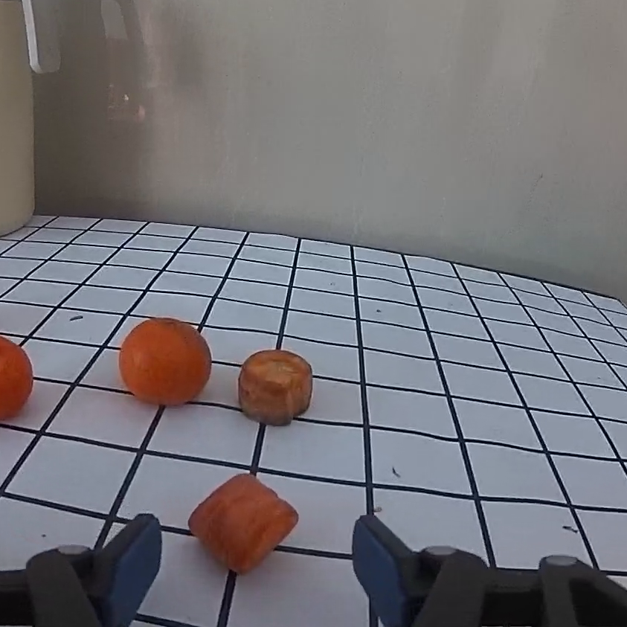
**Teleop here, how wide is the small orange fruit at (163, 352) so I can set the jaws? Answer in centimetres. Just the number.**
4

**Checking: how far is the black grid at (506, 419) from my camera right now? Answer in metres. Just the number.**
0.28

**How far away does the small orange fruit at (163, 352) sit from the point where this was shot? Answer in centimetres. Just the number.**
25

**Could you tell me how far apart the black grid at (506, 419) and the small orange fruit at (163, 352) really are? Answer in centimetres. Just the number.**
18

